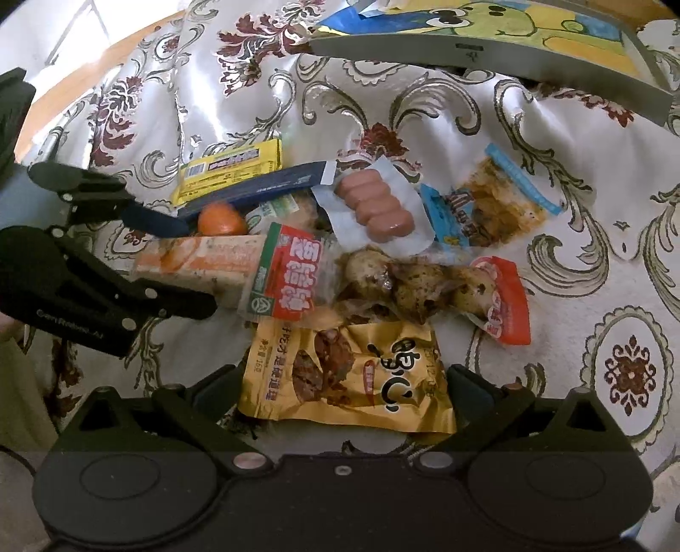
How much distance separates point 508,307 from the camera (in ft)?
0.480

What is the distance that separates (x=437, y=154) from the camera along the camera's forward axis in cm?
20.7

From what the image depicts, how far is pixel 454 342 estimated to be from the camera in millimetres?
152

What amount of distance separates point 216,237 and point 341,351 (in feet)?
0.331

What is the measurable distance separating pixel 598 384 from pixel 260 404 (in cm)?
16.6

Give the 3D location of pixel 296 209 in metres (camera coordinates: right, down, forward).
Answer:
(-0.032, -0.055, 0.206)

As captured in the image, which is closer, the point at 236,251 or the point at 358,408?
the point at 358,408

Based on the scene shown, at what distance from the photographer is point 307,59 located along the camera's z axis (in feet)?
0.763

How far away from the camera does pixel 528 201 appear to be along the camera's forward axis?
18.2cm

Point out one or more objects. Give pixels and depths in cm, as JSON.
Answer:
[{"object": "tray", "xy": [488, 55], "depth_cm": 18.2}, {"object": "gold pack", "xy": [352, 374], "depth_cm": 14.1}, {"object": "cloth", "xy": [595, 237], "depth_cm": 16.0}]

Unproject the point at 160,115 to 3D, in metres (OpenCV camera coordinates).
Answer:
(-0.226, -0.218, 0.297)

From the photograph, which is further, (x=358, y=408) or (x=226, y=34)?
(x=226, y=34)

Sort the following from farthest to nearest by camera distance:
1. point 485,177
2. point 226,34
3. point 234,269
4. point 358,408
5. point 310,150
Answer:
1. point 226,34
2. point 310,150
3. point 485,177
4. point 234,269
5. point 358,408

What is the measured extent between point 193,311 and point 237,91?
0.866 ft

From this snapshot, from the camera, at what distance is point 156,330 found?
18.4cm

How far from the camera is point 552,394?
0.119 metres

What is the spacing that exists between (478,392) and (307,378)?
0.079m

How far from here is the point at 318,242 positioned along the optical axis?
17.5 centimetres
